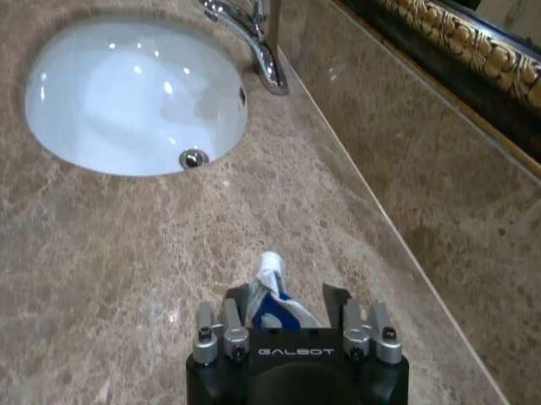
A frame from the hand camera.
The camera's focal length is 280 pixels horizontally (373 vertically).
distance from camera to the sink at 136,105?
0.544 m
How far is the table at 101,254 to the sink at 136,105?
0.374 m
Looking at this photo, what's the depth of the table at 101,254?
0.242 m
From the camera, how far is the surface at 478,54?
0.234 m
